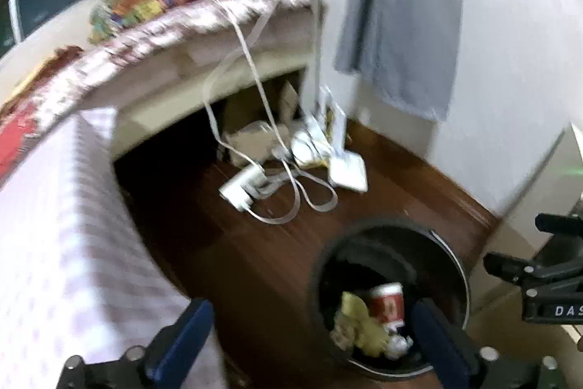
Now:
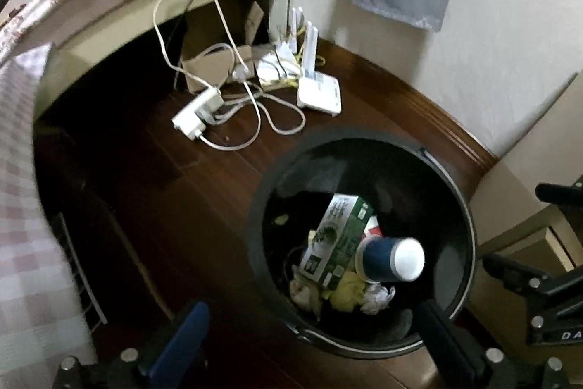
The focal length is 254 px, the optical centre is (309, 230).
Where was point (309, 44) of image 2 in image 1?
[337, 126]
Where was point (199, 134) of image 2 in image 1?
[247, 207]
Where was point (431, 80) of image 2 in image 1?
[442, 155]
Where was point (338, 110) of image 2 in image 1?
[364, 188]
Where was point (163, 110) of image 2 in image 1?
[209, 179]
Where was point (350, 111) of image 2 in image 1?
[374, 187]
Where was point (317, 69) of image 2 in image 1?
[345, 148]
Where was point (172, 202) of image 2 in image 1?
[224, 265]
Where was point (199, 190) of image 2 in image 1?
[248, 257]
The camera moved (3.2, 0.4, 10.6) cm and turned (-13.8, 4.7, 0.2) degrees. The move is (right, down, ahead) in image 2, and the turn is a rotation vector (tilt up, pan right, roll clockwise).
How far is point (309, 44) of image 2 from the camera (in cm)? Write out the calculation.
Same point in image 1: (337, 126)
Lens distortion: too large to triangulate
Depth ≈ 52.5 cm
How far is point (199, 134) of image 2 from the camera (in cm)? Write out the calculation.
Same point in image 1: (247, 207)
Lens distortion: too large to triangulate
Depth ≈ 51.1 cm
